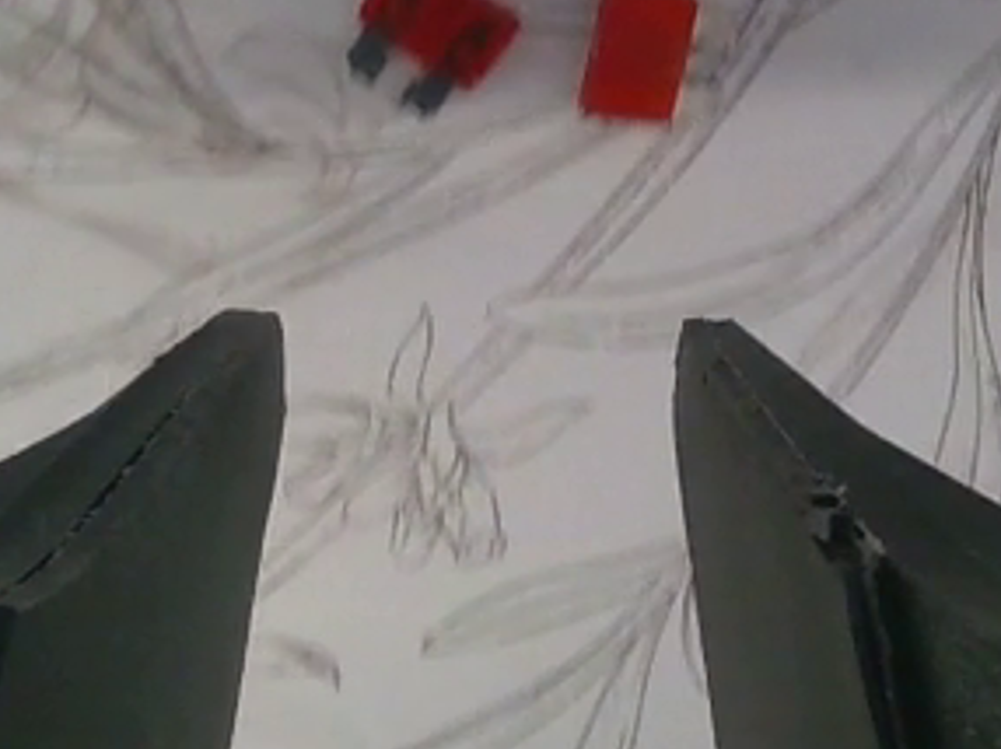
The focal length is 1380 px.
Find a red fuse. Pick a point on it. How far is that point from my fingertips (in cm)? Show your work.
Where the fingertips would meet: at (445, 349), depth ≈ 14.9 cm
Red fuse: at (645, 19), depth ≈ 18.0 cm
Forward = object depth - fingertip depth = 18.0 - 14.9 = 3.1 cm
Right of the fingertips ≈ 2.5 cm
Down from the fingertips ≈ -3.9 cm
Distance = sqrt(forward^2 + right^2 + down^2) = sqrt(3.1^2 + 2.5^2 + (-3.9)^2) = 5.6 cm
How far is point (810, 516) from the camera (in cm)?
9.1
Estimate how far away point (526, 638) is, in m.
0.206
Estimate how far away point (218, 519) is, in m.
0.114
